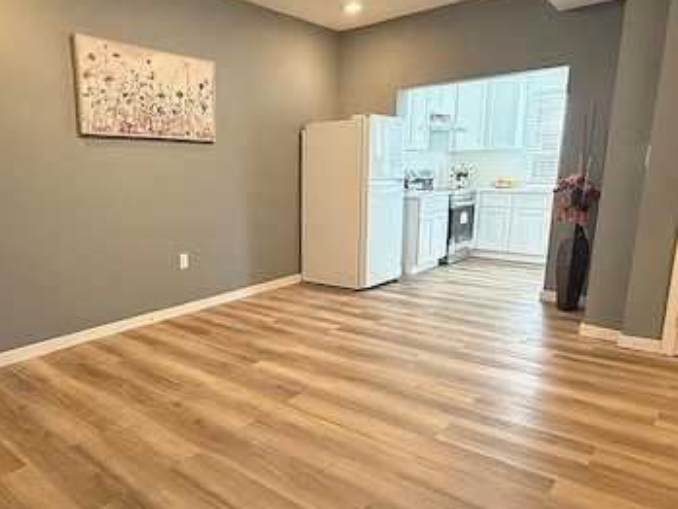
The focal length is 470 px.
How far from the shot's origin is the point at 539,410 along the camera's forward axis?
98.0 inches

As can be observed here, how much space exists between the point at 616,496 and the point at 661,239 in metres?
1.98

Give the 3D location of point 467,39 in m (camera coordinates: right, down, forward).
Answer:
(1.07, -1.93, 4.64)

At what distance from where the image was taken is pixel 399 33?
16.2ft

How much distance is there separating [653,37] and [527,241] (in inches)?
133

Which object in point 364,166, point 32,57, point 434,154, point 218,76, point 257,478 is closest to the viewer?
point 257,478

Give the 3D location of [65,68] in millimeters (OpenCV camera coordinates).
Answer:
(-1762, -1189, 2749)

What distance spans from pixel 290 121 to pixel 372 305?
199 centimetres

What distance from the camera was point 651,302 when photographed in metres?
3.40

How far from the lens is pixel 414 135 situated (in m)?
6.42

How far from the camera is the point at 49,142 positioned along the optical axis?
2.70 metres

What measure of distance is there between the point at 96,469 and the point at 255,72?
11.6 feet

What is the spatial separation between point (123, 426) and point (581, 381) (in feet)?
8.01

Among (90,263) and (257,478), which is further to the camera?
(90,263)

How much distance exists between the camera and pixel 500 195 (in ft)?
21.6

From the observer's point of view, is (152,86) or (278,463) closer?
(278,463)

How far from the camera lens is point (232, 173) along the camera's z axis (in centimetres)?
408

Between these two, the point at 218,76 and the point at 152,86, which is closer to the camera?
the point at 152,86

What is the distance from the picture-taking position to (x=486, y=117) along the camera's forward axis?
6.77 metres

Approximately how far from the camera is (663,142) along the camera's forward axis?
3273mm

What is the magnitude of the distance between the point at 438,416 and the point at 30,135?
9.17 feet

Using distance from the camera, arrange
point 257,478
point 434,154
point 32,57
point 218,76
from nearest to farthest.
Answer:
point 257,478 < point 32,57 < point 218,76 < point 434,154

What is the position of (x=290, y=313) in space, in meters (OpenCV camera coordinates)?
(-0.46, 0.50, 3.93)
